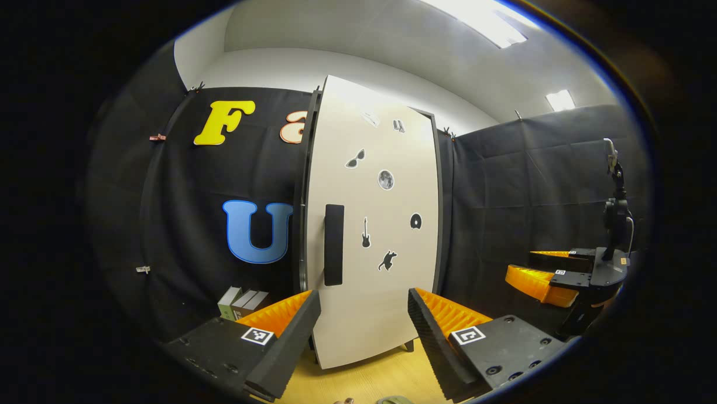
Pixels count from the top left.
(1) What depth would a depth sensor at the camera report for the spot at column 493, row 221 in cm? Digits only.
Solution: 99.6
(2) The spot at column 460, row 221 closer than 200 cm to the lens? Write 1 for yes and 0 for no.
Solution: 1
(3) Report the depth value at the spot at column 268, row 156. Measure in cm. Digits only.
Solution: 82.4
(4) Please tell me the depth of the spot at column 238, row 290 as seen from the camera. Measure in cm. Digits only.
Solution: 50.4
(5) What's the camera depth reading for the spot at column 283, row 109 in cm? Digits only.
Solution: 88.0
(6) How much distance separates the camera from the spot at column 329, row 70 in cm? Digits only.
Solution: 105.9
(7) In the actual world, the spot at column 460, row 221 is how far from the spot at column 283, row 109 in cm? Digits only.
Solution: 141.1
